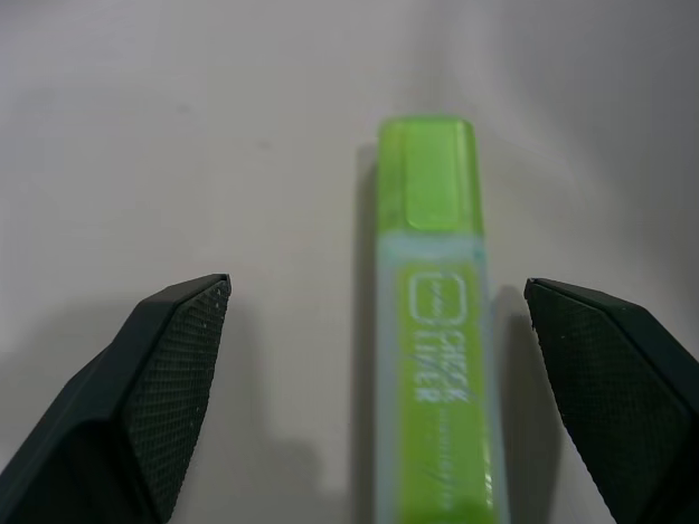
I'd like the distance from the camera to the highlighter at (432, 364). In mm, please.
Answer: 77
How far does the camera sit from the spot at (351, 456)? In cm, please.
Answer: 9.5
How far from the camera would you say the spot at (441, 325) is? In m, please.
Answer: 0.080
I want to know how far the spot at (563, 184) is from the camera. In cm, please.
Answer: 11.4
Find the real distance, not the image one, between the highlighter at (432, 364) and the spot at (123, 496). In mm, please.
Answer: 51
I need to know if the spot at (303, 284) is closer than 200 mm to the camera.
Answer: Yep
